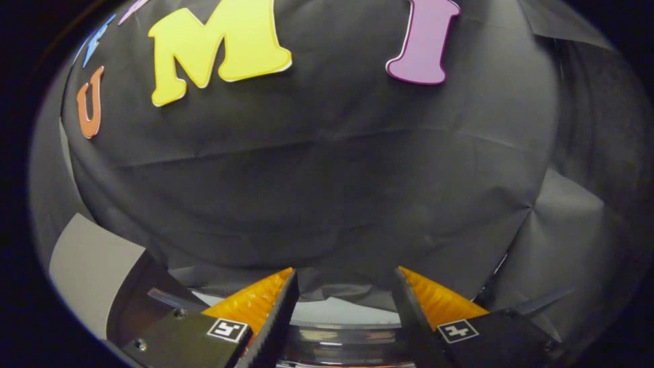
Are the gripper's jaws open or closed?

Open

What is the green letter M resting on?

The letter M is yellow, not green, and it is on a black sheet.

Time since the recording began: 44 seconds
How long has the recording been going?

44 seconds

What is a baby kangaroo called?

A joey

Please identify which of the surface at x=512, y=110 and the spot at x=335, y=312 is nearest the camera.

the surface at x=512, y=110

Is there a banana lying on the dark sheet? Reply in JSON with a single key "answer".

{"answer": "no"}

